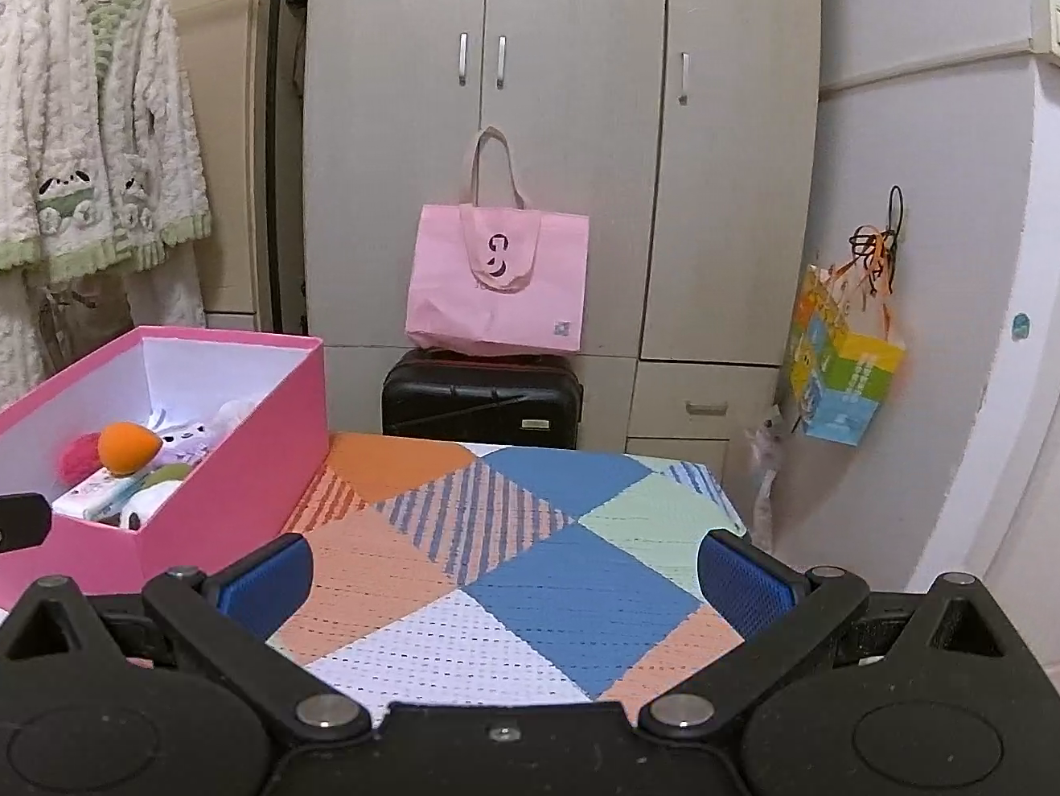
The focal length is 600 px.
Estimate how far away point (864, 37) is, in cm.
83.3
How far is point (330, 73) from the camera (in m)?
0.985
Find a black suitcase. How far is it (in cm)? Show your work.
Position in the image: (527, 401)
Edges: (382, 391), (581, 403)
Size in the image = √((581 - 382)² + (403 - 391)²) = 199 px
Real size ≈ 34.8 cm
Distance from the camera = focal length · real size / size in the image = 600 · 34.8 / 199 = 104.9 cm
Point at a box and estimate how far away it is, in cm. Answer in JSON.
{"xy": [237, 499], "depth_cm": 35.0}
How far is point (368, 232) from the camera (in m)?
1.117
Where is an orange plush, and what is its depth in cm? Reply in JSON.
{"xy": [125, 448], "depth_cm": 37.2}
